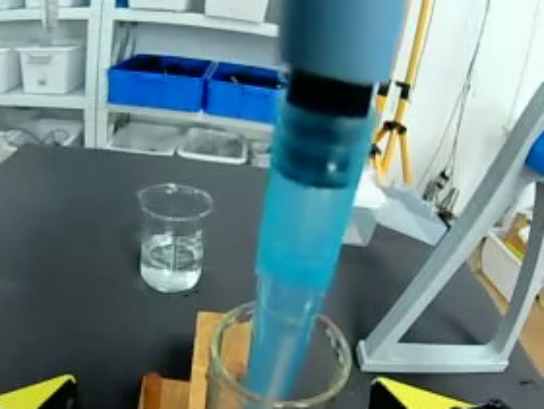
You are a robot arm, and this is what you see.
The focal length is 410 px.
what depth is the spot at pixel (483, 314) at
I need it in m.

Depth: 0.424 m.

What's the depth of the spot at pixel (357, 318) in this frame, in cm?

Somewhere near 38.1 cm.

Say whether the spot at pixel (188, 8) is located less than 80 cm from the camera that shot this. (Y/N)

N.

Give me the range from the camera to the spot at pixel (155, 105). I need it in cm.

167.2 cm.

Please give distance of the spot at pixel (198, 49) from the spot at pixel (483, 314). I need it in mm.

2051 mm

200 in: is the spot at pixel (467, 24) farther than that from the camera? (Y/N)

N.

